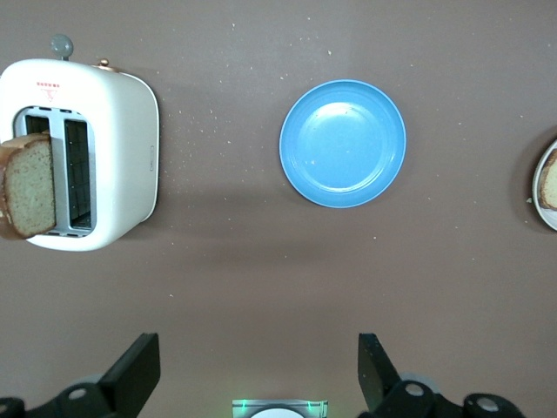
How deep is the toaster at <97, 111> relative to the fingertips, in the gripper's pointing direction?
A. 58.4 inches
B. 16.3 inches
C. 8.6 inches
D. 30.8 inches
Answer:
C
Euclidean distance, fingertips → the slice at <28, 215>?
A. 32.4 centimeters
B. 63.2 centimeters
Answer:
A
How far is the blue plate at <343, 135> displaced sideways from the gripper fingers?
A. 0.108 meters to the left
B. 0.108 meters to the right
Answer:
B
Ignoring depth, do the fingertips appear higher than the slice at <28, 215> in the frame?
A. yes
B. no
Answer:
B
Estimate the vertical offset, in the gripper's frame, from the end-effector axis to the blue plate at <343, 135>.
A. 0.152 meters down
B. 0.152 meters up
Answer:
B
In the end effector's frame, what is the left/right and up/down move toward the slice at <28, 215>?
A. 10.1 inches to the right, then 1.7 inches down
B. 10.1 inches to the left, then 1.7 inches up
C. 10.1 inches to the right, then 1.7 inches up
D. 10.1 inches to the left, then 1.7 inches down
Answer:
B
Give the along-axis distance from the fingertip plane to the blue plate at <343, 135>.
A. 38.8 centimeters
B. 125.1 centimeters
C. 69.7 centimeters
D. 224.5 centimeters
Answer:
A
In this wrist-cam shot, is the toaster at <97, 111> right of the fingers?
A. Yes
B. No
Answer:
B
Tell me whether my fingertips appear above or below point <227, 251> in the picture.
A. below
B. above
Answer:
A
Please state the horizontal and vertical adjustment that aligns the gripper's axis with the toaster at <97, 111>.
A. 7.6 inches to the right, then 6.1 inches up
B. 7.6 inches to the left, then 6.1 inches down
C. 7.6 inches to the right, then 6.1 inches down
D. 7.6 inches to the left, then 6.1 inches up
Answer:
D
